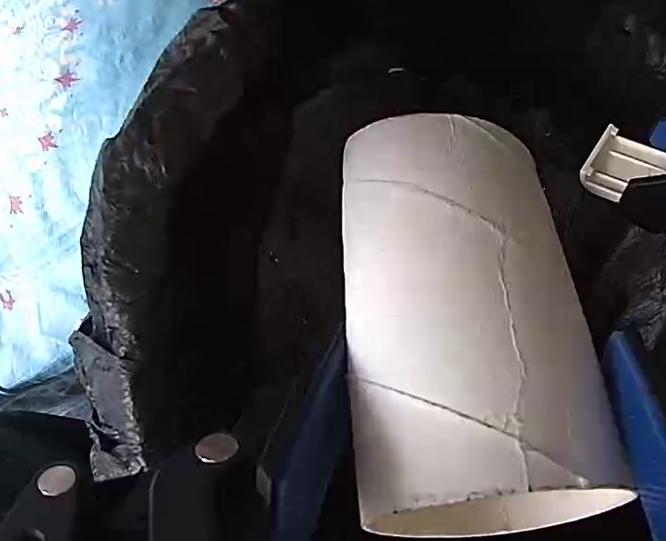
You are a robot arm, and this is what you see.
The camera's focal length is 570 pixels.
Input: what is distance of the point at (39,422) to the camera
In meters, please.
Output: It's roughly 0.268 m from the lens.
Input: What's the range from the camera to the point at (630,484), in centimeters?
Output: Roughly 8.7 cm from the viewpoint.
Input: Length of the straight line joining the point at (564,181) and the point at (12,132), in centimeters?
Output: It's about 30.9 cm.
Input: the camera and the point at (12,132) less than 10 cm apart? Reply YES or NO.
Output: NO
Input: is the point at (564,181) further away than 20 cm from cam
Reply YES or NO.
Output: YES
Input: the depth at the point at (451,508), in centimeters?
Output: Roughly 11.6 cm from the viewpoint.
